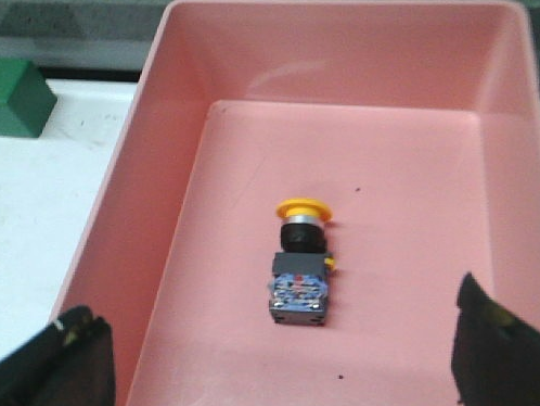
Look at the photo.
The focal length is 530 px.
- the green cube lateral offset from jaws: left 8.3 inches
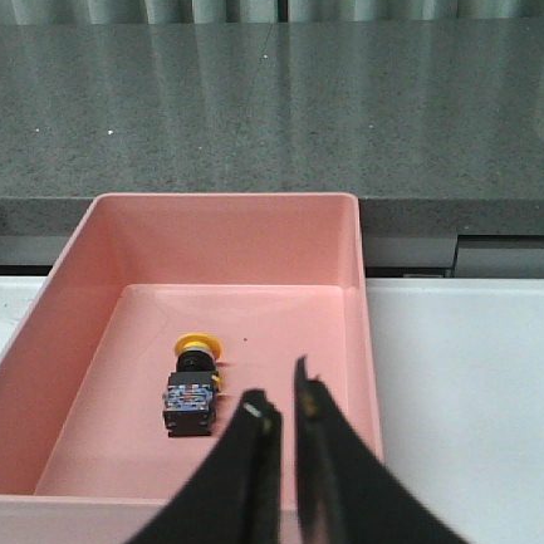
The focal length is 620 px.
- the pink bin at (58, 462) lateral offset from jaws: left 6.3 inches
